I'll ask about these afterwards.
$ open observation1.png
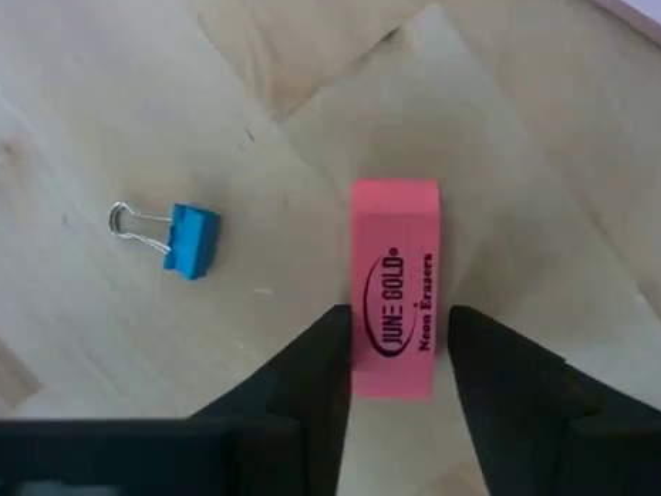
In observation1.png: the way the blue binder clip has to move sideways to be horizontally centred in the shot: right.
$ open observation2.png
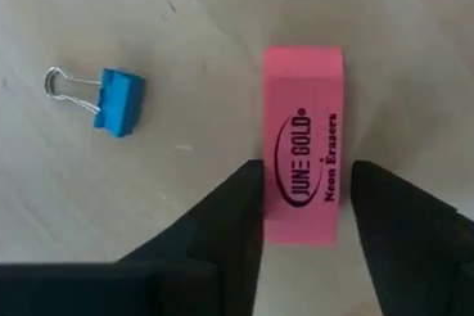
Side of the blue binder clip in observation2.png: left.
